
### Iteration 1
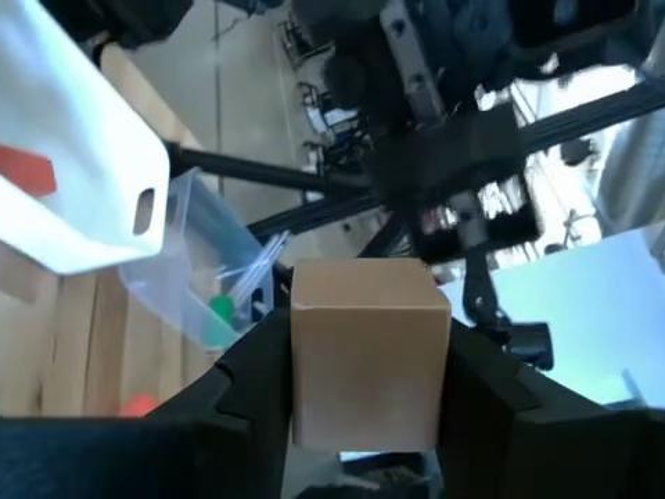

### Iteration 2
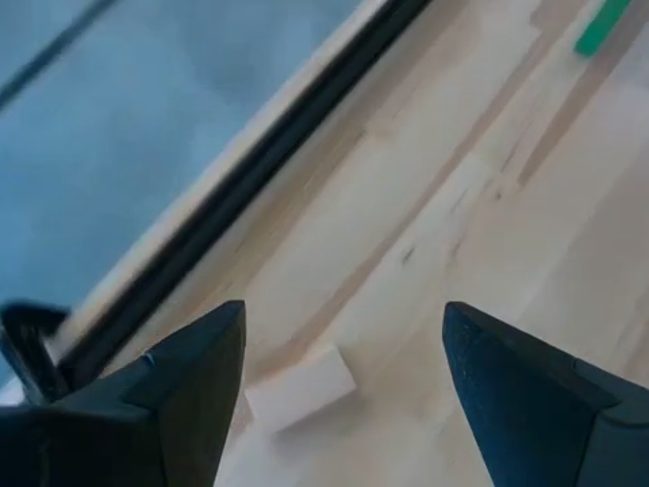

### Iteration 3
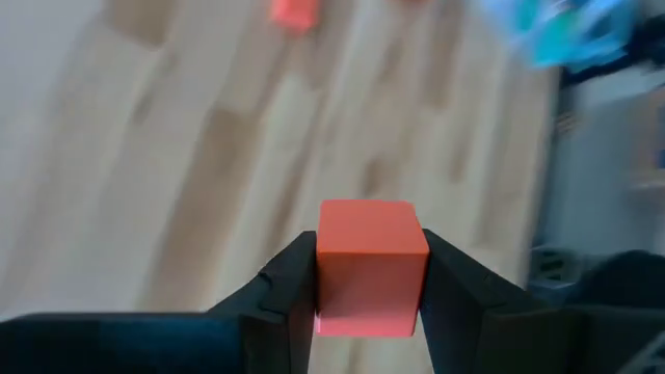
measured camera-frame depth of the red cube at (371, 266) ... 8.7cm
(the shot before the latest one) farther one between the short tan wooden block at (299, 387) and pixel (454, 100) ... pixel (454, 100)
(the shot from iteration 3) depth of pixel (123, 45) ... 22.4cm
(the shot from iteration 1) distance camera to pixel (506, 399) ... 6.5cm
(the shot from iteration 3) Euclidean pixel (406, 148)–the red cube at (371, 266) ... 26.2cm
